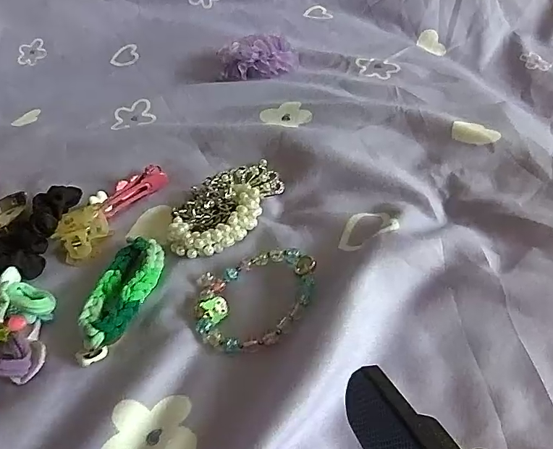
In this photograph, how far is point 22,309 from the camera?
0.725 ft

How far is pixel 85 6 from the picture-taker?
20.16 inches

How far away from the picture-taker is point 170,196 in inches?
12.07

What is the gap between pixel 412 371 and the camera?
18.7 cm

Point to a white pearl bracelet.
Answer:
[221, 212]

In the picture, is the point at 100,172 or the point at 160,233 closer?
the point at 160,233

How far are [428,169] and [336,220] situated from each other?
0.267 feet

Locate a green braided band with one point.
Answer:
(123,292)

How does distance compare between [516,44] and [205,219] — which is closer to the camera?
[205,219]

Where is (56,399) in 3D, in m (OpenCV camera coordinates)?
(-0.103, 0.086, 0.185)

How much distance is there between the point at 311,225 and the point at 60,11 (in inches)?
19.25

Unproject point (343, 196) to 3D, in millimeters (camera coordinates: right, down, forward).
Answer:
(42, -18, 278)

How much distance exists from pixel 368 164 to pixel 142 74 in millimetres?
292

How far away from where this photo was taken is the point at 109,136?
0.371 m

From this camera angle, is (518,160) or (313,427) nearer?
(313,427)

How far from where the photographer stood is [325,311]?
7.90 inches

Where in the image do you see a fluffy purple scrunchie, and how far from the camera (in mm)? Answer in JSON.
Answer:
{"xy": [257, 57], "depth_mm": 401}

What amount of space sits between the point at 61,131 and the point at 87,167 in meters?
0.085

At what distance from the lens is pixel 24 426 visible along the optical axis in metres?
0.171

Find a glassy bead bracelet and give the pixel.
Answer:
(253, 299)

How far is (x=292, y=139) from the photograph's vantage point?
12.40 inches
